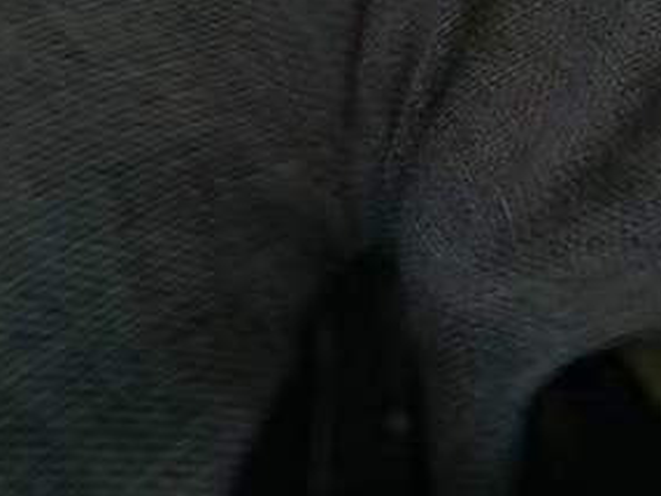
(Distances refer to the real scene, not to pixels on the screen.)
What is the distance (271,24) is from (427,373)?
3.7 cm

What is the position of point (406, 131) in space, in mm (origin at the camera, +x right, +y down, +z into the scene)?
(8, -12, 95)

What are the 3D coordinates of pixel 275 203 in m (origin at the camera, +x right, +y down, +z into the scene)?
(-0.005, -0.004, 0.090)

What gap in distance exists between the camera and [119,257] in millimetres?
83

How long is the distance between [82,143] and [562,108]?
4.7cm

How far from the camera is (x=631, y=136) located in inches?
3.74

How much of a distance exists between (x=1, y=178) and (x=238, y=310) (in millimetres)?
24

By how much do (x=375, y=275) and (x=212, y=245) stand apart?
0.018m

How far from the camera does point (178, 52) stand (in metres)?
0.087

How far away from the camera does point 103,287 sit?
82 millimetres

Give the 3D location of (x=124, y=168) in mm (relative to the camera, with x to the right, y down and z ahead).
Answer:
(-18, -7, 84)

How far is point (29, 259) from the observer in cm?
8.1

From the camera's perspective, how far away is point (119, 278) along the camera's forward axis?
0.272 ft

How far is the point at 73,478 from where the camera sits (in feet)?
0.263

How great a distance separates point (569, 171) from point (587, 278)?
0.010 m

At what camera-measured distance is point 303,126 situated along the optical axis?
0.301ft

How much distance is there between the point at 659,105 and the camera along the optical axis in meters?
0.097
